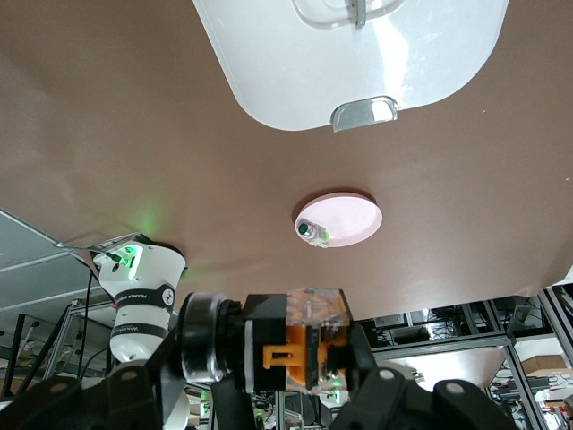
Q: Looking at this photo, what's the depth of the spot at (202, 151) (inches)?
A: 22.9 in
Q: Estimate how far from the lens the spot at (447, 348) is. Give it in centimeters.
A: 171.6 cm
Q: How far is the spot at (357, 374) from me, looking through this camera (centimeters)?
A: 12.1 cm
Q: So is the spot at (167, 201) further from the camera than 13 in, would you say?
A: yes
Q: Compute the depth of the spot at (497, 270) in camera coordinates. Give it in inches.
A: 39.3 in
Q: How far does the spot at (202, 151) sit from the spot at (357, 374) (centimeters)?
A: 51.7 cm
